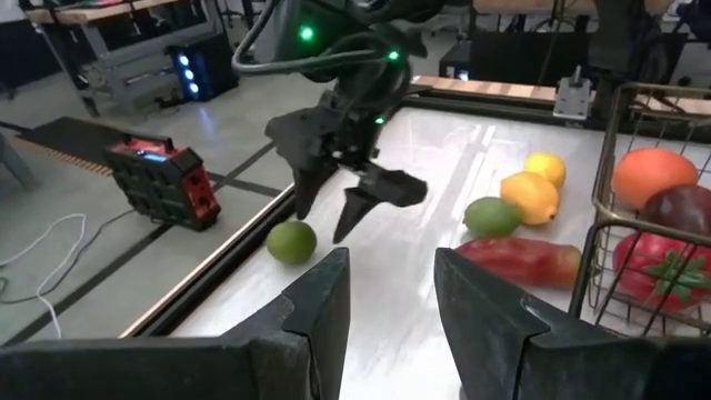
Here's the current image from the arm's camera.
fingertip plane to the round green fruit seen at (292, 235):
25.3 centimetres
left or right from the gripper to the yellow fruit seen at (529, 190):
right
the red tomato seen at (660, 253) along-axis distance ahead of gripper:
16.8 centimetres
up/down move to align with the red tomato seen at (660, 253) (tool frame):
down by 8.5 centimetres
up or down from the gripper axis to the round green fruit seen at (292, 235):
down
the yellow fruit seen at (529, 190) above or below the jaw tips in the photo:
above
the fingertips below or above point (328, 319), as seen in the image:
above
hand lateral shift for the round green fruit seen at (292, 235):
left by 8.2 centimetres
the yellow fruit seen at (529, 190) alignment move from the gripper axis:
right by 18.1 centimetres, down by 6.9 centimetres
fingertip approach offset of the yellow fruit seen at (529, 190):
29.0 centimetres
